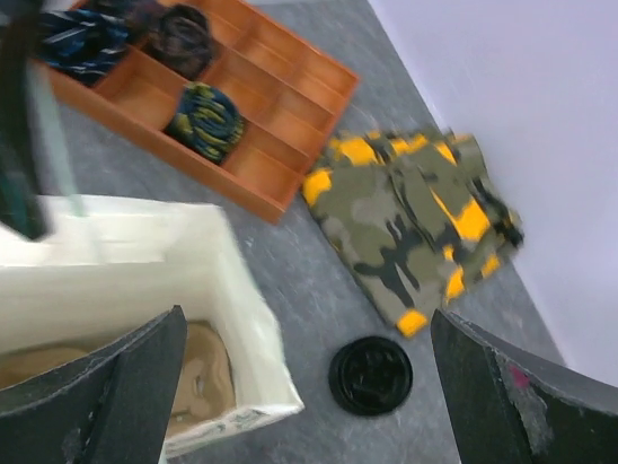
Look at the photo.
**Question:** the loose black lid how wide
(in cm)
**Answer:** 9.5 cm

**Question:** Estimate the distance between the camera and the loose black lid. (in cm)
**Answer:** 51.2 cm

